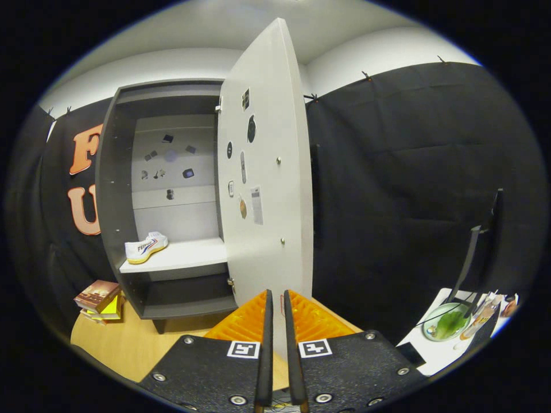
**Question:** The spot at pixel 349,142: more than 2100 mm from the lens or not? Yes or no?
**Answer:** No

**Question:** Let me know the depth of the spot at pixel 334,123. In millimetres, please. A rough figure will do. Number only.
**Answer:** 1094

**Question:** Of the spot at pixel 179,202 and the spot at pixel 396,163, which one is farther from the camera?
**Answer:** spot at pixel 396,163

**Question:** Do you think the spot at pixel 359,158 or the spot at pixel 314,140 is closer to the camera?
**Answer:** spot at pixel 359,158

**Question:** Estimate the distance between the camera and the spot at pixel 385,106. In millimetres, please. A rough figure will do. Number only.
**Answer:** 766

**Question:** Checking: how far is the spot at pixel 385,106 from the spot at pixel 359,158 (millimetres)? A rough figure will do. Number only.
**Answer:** 407

